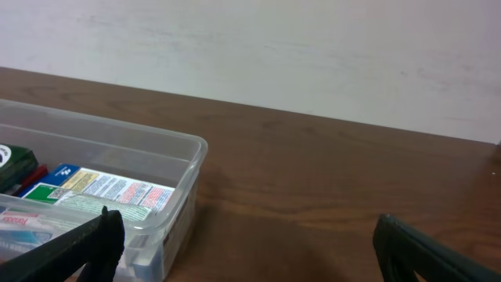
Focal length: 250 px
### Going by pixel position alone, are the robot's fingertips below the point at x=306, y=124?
yes

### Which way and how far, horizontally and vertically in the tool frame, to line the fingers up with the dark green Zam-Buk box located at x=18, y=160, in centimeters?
24.0 left, 5.7 down

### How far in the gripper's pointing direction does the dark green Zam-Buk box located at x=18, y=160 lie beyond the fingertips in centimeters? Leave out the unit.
15.6

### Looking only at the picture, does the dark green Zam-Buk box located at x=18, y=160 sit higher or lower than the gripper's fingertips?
higher

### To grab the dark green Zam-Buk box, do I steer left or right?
left

